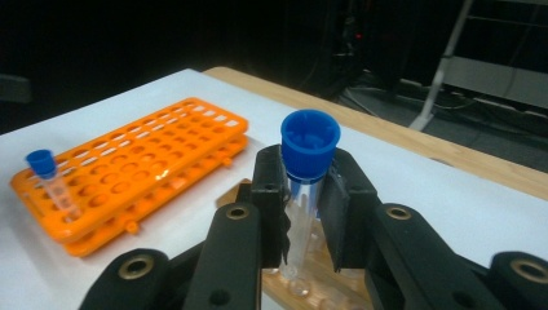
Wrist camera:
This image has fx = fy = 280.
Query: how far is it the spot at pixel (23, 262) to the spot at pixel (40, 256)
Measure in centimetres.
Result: My estimate is 1.3cm.
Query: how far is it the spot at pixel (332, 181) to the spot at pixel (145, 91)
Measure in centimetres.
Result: My estimate is 56.7cm.
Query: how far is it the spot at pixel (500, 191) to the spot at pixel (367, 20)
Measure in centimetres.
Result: My estimate is 192.5cm.
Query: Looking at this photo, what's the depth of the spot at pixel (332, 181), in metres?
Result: It's about 0.079m away.
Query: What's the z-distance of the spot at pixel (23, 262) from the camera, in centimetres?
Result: Approximately 26.6cm.
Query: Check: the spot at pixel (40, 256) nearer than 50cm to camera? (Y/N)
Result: Y.
